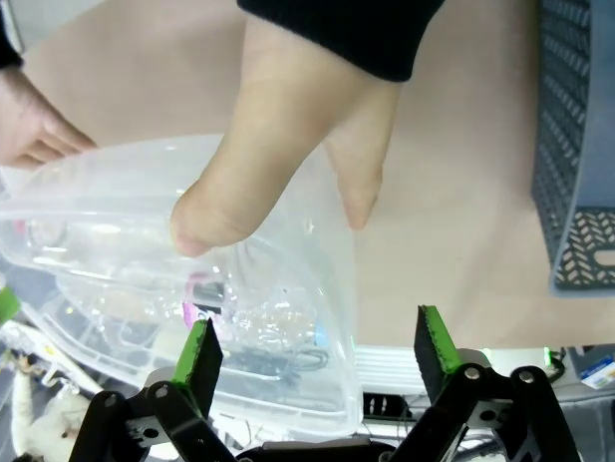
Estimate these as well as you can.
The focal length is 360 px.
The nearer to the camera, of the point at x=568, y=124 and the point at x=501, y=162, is the point at x=568, y=124.
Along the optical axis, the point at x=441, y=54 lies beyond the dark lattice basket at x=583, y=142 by 99 mm.
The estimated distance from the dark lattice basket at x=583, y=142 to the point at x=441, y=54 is 152 mm.
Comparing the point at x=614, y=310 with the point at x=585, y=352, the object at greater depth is the point at x=585, y=352.
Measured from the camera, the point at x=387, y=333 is 561 mm away.
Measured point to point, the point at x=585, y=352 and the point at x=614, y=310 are 1319 mm apart.
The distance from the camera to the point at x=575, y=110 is 192 mm.
